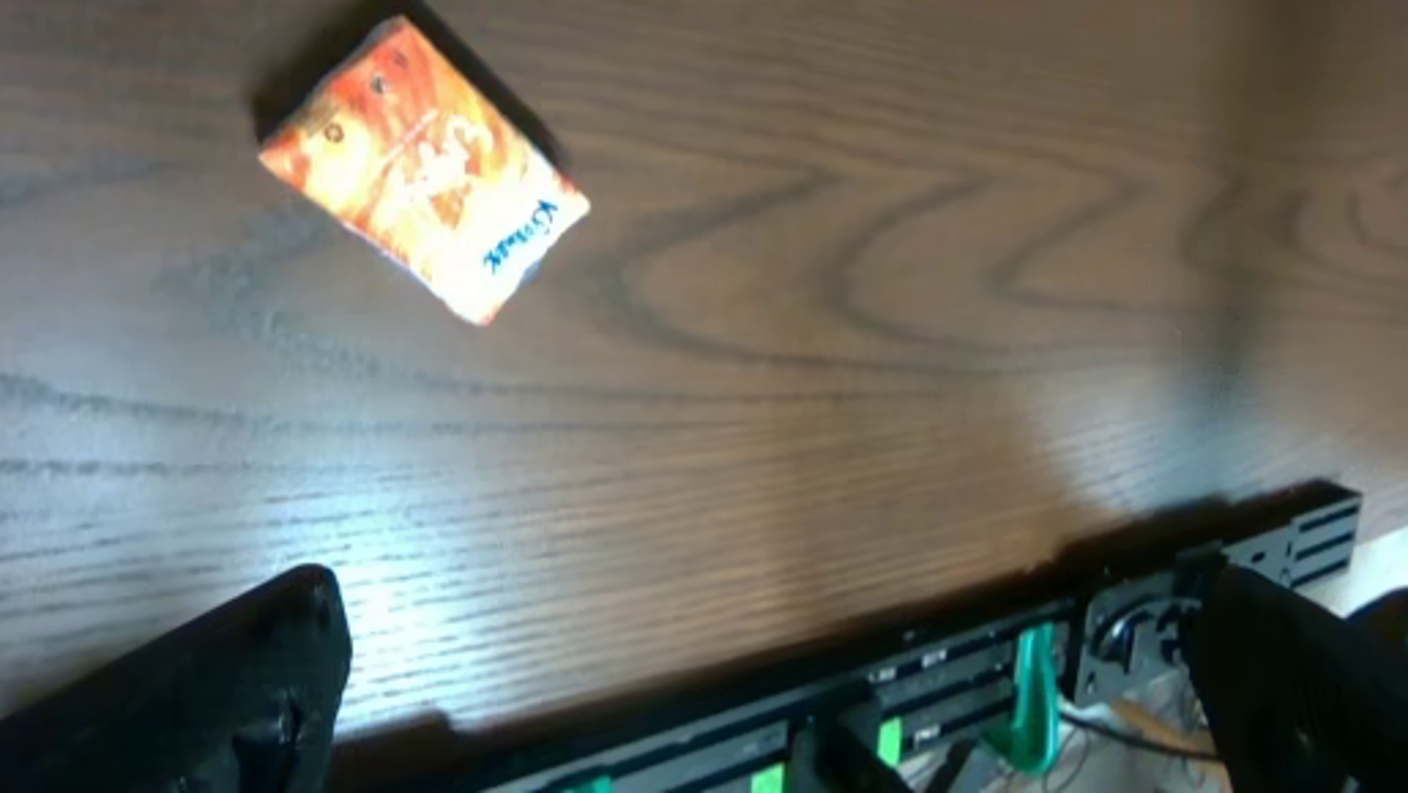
The orange box — how long is it? -> Around 2.9 inches.
Ignore everything else; how wide is the orange box? -> Around 1.9 inches.
